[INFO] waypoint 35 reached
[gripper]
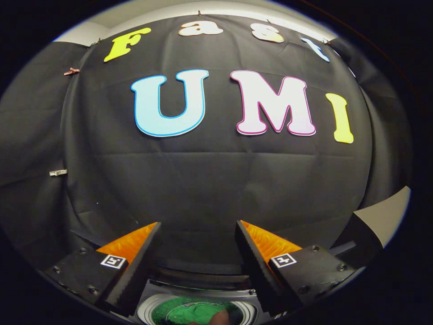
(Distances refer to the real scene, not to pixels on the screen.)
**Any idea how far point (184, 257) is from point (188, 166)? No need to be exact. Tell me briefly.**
Straight-line distance, point (184, 257) to point (188, 166): 0.53 m.

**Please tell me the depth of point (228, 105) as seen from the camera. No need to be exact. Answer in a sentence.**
Point (228, 105) has a depth from the camera of 0.50 m.

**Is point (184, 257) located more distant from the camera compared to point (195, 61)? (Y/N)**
Y.

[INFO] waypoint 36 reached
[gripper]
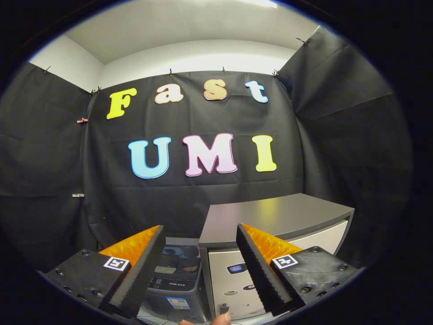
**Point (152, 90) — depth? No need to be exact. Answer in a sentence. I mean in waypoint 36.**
The camera sees point (152, 90) at a depth of 1.03 m.

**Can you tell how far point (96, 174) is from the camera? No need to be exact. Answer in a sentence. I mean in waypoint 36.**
Point (96, 174) has a depth from the camera of 0.87 m.

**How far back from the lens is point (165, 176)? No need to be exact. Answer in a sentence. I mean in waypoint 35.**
Relative to the camera, point (165, 176) sits at a depth of 0.53 m.

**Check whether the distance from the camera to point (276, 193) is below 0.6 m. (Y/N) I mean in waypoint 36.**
N.

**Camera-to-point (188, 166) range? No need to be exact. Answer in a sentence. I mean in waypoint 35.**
The z-distance from the camera to point (188, 166) is 0.53 m.

